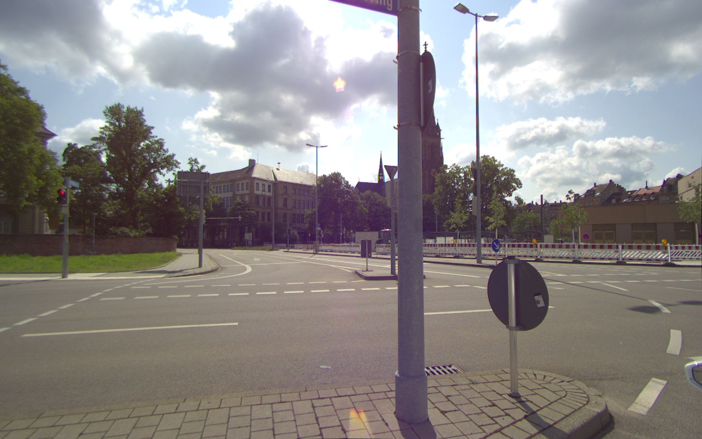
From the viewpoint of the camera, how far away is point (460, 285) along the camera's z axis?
32.7ft

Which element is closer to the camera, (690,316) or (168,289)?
(690,316)

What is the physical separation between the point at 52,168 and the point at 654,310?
163 feet

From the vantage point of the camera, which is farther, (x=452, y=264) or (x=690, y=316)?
(x=452, y=264)

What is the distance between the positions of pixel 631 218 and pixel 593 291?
3215cm

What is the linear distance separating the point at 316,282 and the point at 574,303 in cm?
637

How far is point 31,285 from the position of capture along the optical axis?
9.94 m

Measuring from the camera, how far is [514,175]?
7893 cm

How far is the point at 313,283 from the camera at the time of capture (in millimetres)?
10324

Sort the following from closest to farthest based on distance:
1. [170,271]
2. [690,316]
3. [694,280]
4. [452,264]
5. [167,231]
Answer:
[690,316]
[694,280]
[170,271]
[452,264]
[167,231]

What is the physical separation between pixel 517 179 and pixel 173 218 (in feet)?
227

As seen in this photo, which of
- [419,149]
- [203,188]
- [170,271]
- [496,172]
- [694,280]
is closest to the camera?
[419,149]

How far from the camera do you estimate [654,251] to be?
2155 cm

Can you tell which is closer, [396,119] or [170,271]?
[396,119]

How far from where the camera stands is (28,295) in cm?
843

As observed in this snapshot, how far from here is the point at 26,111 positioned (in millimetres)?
33676

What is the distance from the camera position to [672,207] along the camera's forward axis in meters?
32.1

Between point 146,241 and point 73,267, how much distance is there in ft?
126

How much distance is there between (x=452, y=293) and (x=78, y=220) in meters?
82.2

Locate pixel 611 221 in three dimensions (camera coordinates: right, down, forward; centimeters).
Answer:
(2483, -7, 3471)

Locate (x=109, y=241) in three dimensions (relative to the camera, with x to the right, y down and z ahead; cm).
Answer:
(-2939, 226, 4335)

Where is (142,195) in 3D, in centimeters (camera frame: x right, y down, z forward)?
(-3279, -398, 5591)

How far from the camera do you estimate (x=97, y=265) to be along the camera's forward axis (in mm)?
16077
